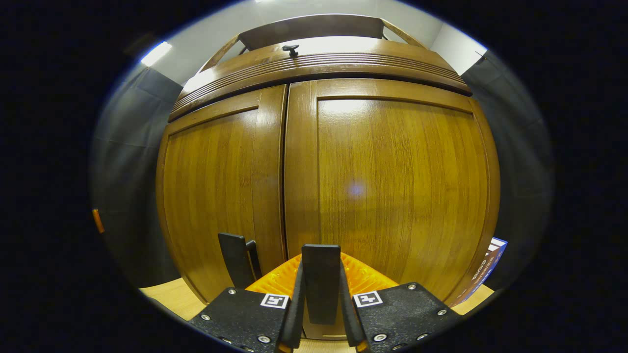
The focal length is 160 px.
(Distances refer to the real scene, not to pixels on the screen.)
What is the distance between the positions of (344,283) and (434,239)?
0.402 feet

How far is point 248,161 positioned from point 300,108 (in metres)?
0.092

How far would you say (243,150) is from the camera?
0.572 feet

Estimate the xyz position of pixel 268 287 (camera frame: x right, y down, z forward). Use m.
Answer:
(-0.030, 0.078, 0.076)

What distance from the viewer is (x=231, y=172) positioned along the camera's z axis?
17.6 cm

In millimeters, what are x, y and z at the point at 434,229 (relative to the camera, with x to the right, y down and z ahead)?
(132, 61, 128)

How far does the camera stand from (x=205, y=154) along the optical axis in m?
0.183

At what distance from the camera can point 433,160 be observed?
13.3 centimetres

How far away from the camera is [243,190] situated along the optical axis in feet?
0.568

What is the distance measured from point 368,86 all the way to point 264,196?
19.3cm

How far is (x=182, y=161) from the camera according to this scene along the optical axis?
0.624ft

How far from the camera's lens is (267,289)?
0.072 metres

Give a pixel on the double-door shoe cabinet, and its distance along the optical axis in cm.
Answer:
(324,162), 15.6 cm

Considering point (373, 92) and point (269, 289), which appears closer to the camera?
point (269, 289)

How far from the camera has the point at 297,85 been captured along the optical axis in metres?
0.166

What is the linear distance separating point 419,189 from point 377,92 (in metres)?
0.132

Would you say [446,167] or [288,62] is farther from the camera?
[288,62]
